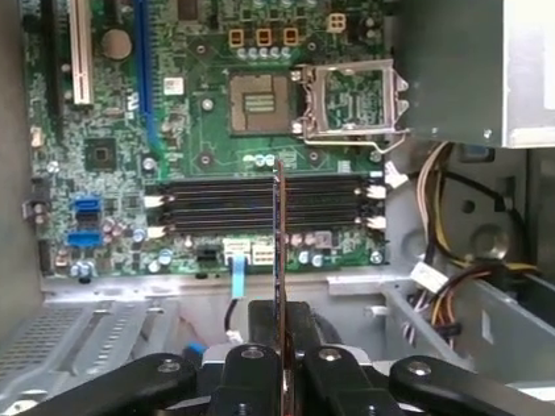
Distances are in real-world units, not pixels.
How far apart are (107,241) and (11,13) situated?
0.541 ft

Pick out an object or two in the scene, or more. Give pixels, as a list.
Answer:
- ram (280, 236)

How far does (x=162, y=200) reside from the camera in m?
0.348

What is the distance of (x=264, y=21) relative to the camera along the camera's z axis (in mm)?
346

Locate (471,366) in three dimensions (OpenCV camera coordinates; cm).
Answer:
(12.8, 10.5, 36.0)

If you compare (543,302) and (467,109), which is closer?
(467,109)

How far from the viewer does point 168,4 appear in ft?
1.110

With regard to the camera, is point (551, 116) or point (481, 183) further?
point (481, 183)

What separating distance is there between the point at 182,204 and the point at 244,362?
0.822 ft

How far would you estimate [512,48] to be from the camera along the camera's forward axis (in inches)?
8.66

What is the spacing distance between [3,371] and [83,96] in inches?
6.79

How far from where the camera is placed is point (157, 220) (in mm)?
345

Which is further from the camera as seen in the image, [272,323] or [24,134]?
[24,134]

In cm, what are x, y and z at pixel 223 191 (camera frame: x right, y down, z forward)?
(-3.8, -1.2, 35.8)

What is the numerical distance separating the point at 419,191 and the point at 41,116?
26.9 centimetres

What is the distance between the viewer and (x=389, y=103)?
0.339 metres

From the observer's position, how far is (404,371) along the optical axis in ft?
0.364

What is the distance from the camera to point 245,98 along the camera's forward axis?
0.352 m
